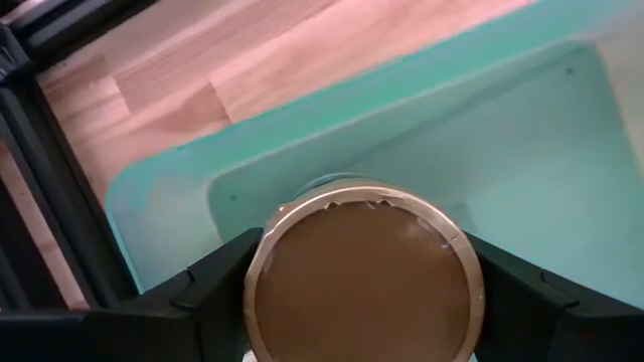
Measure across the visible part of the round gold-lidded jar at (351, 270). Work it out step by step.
Actual size ≈ 5.6 cm
Edges: (248, 270), (481, 270)
Apparent size = 481 - 248 = 233 px
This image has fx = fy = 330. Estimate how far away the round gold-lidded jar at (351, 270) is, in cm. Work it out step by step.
Distance from the camera = focal length * actual size / apparent size = 330 * 5.6 / 233 = 7.9 cm
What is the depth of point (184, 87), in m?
0.20
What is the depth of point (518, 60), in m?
0.17
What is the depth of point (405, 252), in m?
0.08
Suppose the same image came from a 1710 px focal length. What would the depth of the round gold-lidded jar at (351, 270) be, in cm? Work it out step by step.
Distance from the camera = focal length * actual size / apparent size = 1710 * 5.6 / 233 = 41.1 cm
